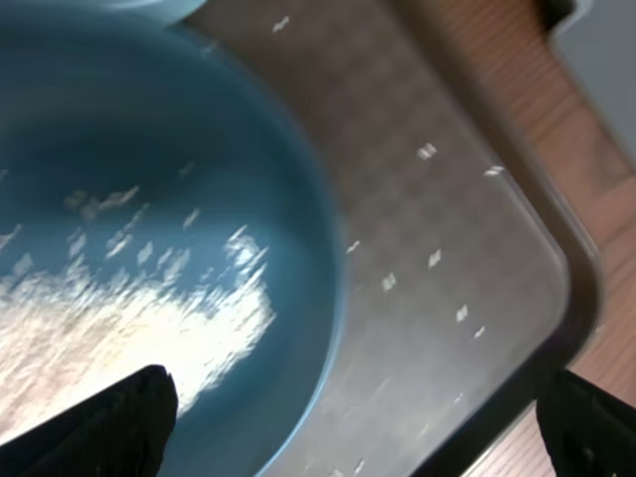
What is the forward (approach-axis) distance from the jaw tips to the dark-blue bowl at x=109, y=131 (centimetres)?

12.3 centimetres

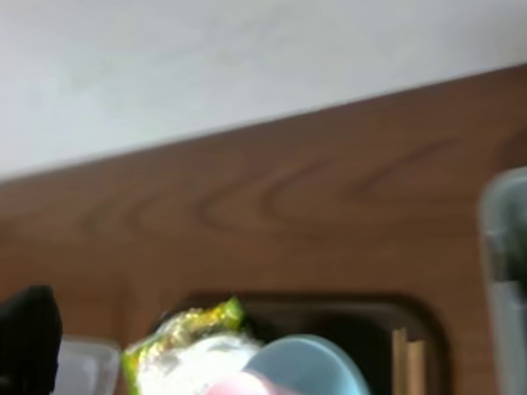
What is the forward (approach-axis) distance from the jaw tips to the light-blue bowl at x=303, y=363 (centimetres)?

20.5 centimetres

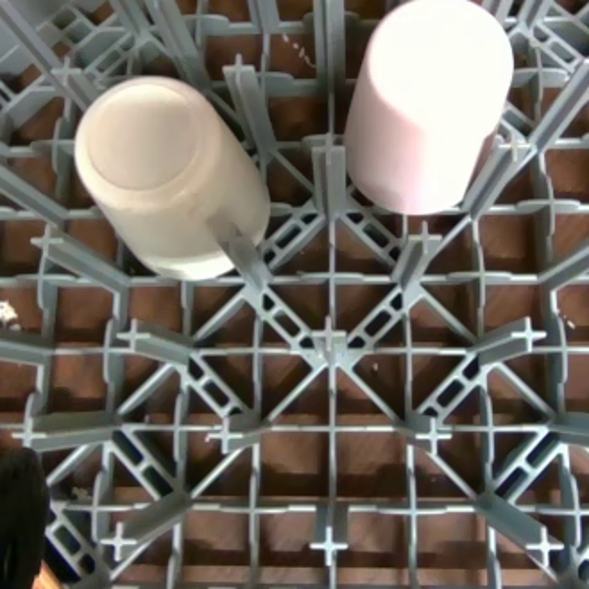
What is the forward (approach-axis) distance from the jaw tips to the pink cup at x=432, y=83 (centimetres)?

16.6 centimetres

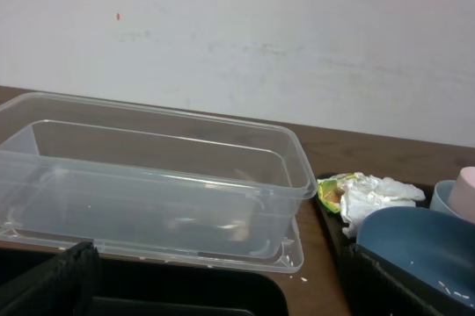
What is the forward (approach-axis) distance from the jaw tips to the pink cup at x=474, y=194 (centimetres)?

19.5 centimetres

